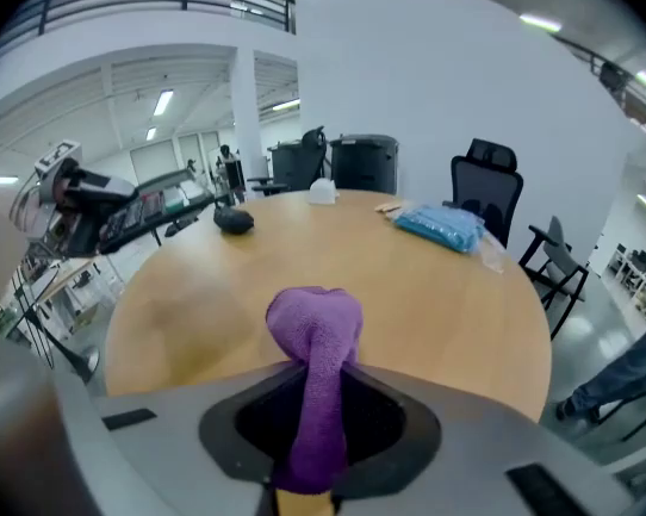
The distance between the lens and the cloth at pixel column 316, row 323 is 4.0 in.
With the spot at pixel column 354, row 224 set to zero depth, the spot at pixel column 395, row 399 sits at -16.6 in.
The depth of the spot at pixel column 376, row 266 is 12.4 in.
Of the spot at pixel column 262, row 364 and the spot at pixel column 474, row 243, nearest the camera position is the spot at pixel column 262, row 364.
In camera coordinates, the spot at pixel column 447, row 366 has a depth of 6.0 in.
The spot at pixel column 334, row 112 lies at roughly 76.2 in from the camera.
